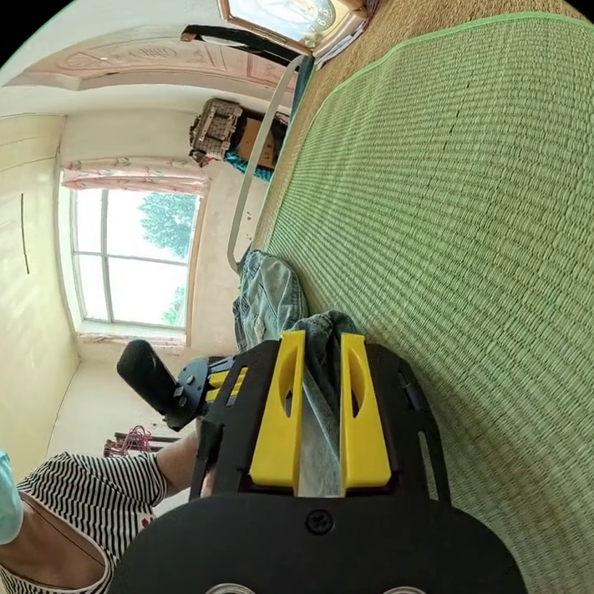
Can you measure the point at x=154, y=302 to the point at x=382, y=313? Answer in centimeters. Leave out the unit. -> 470.3
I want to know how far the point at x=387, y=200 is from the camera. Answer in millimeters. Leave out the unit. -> 212
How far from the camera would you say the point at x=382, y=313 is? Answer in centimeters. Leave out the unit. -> 19.3
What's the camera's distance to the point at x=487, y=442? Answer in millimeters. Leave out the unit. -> 81
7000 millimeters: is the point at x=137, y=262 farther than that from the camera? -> no
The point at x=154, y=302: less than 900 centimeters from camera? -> yes
